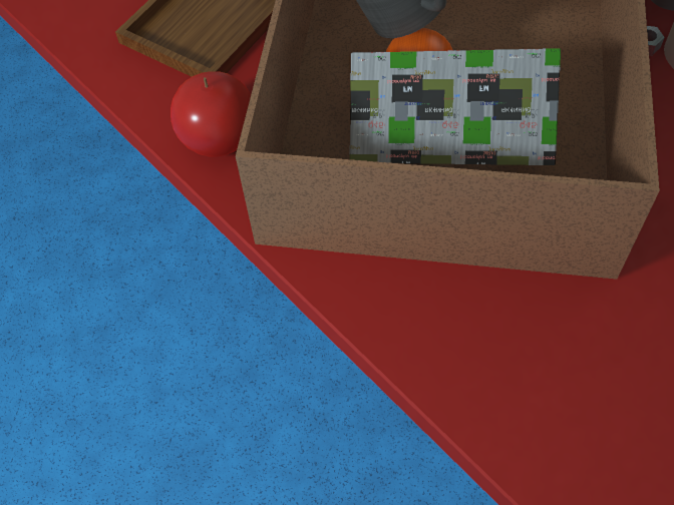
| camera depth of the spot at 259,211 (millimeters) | 674 |
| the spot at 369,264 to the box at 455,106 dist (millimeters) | 148 |
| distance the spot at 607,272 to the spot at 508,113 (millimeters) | 150 |
